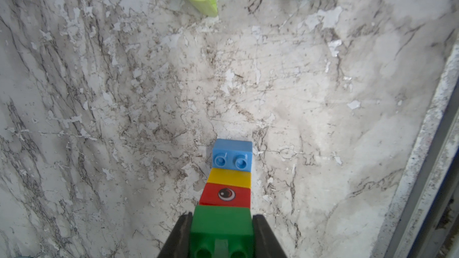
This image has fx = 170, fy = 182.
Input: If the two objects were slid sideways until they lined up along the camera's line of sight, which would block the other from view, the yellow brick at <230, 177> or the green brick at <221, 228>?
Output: the green brick
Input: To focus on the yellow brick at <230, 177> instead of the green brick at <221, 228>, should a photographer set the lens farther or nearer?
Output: farther
